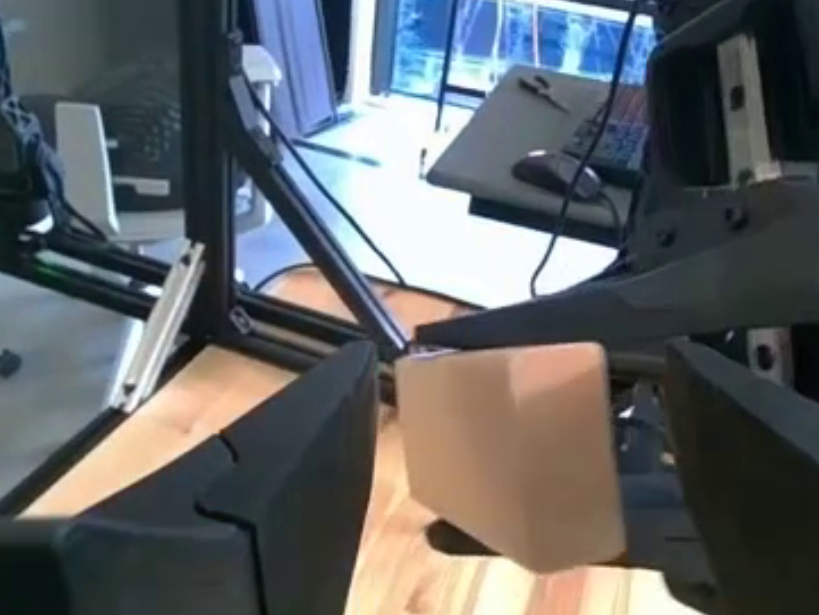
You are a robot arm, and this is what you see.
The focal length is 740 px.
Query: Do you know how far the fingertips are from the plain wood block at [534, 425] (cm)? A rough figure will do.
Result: 3
